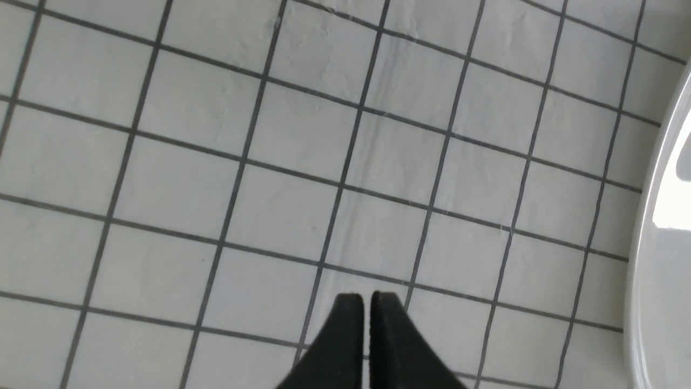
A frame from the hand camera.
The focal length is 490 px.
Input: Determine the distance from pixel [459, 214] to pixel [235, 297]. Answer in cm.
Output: 11.8 cm
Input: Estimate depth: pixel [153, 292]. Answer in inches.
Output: 8.5 in
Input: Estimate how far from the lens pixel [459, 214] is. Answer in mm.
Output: 249 mm
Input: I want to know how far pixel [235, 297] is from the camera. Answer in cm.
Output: 22.4 cm
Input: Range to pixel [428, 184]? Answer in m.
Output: 0.245 m
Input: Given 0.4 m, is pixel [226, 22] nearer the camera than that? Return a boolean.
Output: true
